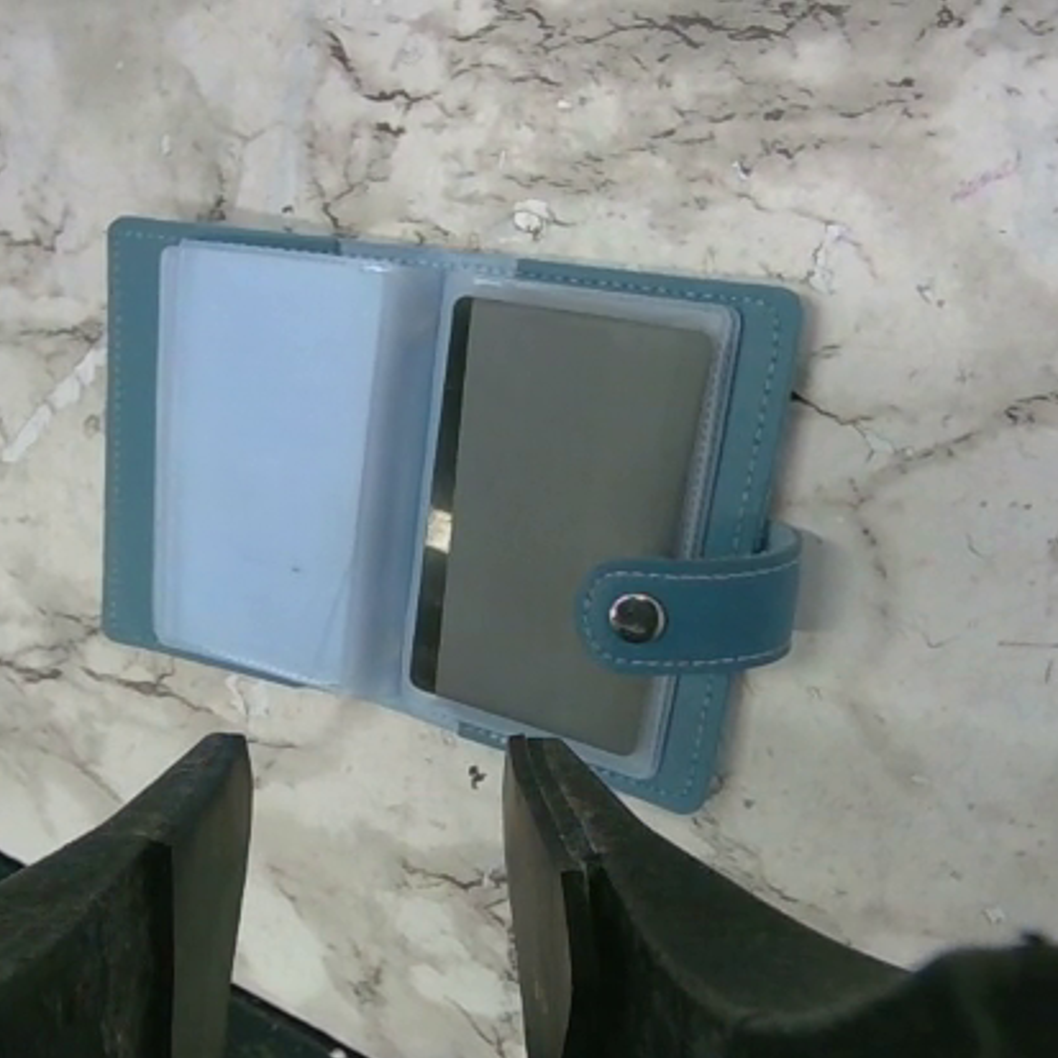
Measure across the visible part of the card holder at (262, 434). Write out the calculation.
Actual size ≈ 10.0 cm
Edges: (419, 717), (470, 254)
Size in the image = √((470 - 419)² + (717 - 254)²) = 466 px
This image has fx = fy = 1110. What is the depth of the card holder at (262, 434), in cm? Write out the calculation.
Distance from the camera = focal length × actual size / size in the image = 1110 × 10.0 / 466 = 23.8 cm
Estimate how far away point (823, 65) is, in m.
0.190
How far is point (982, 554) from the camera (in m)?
0.194
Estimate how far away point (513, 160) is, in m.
0.222
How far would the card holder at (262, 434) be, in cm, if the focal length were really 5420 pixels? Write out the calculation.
Distance from the camera = focal length × actual size / size in the image = 5420 × 10.0 / 466 = 116.3 cm
